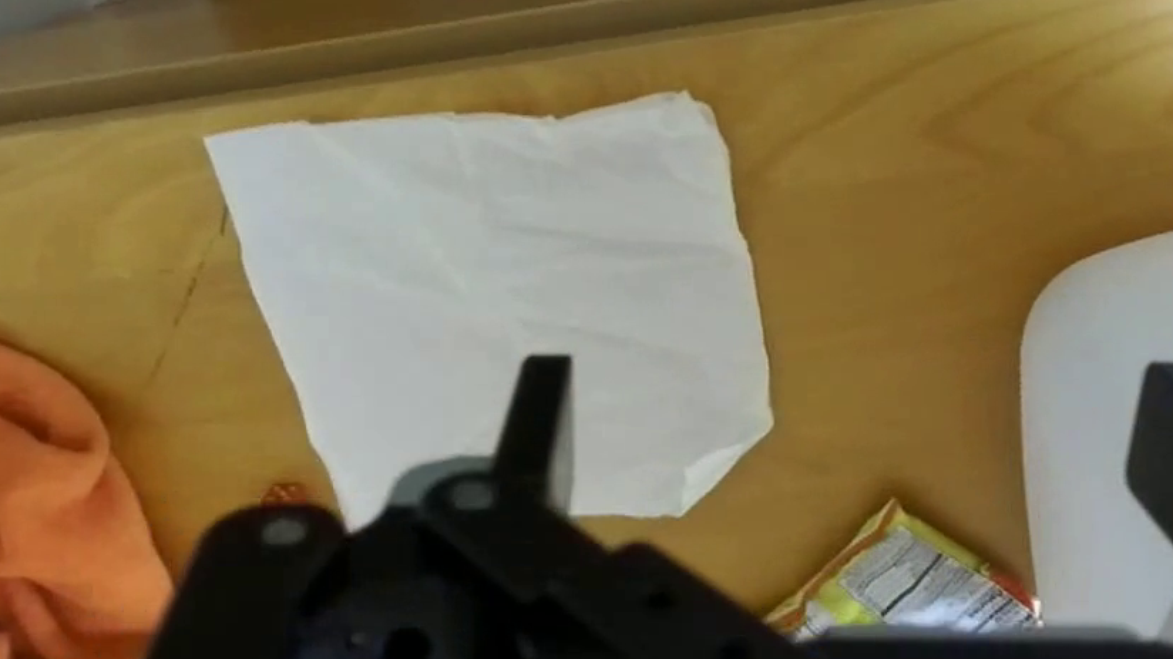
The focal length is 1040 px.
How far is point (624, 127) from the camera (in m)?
0.396
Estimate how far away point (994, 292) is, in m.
0.426
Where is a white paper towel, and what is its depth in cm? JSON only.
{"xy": [467, 241], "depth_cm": 42.0}
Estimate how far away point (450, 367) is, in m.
0.450
